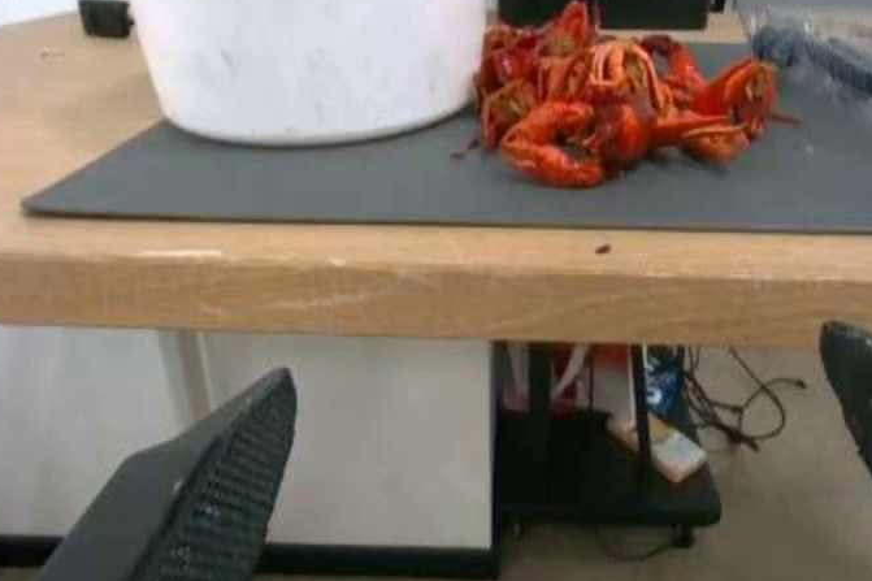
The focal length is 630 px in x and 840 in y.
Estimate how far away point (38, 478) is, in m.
1.09
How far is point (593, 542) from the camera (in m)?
1.22
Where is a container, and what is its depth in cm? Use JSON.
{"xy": [308, 14], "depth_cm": 28.9}
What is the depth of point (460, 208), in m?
0.26
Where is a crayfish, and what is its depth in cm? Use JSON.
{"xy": [573, 102], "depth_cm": 26.8}
